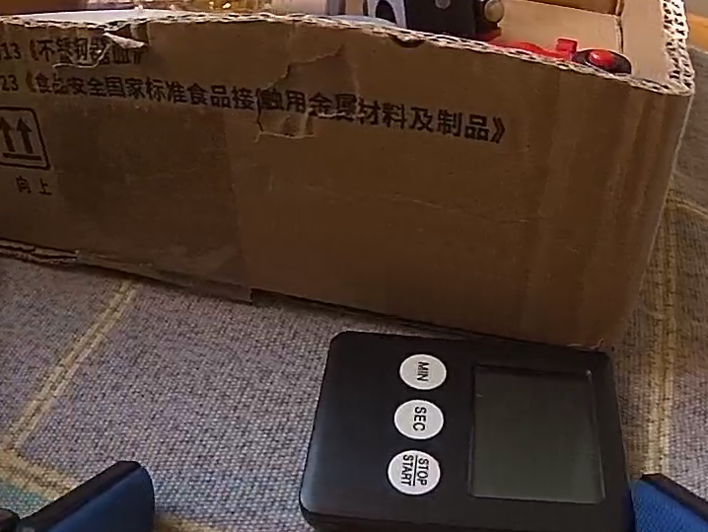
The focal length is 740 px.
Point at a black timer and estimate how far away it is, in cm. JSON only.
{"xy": [436, 440], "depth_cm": 15.5}
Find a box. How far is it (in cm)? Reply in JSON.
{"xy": [447, 182], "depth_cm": 15.4}
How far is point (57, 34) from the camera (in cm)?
15.3
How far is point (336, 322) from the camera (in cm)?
19.2
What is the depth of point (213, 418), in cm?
16.9
